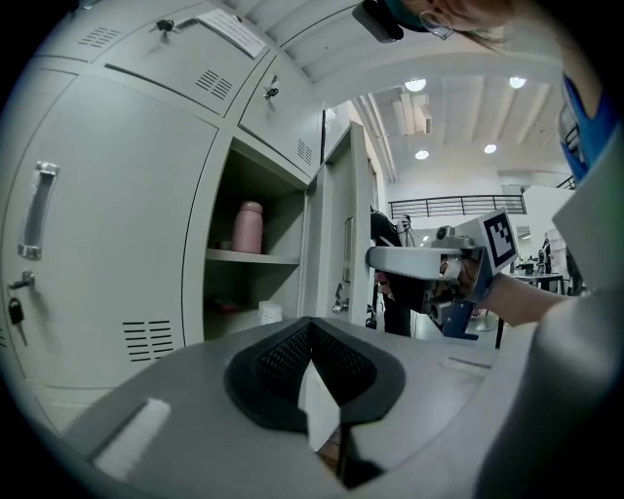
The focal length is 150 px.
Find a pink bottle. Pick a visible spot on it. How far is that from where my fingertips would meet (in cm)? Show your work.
Where the fingertips would meet: at (322, 315), depth ≈ 11.0 cm
Pink bottle: at (248, 227), depth ≈ 34.9 cm
Forward = object depth − fingertip depth = 34.9 − 11.0 = 23.9 cm
Right of the fingertips ≈ -16.8 cm
Down from the fingertips ≈ -10.4 cm
Straight-line distance = √(forward² + right² + down²) = √(23.9² + (-16.8)² + (-10.4)²) = 31.0 cm
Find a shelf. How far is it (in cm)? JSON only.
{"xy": [248, 256], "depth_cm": 31.3}
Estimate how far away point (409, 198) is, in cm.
536.6
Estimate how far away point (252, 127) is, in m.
0.246
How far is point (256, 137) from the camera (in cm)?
26.3
